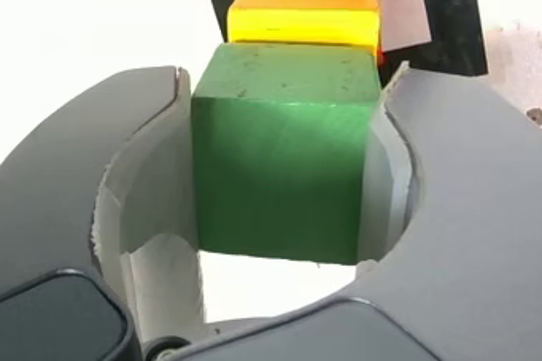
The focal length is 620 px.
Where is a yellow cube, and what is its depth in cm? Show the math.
Position in the image: (296, 11)
Opposite edges: (232, 5), (379, 16)
Size in the image = sqrt((379 - 232)^2 + (16 - 5)^2) = 147 px
True size ≈ 3.9 cm
Distance from the camera = focal length * true size / size in the image = 620 * 3.9 / 147 = 16.4 cm
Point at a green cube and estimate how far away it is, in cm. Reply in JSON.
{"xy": [282, 112], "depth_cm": 11.8}
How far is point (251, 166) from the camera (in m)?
0.121
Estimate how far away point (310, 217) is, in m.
0.121
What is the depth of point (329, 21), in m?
0.160
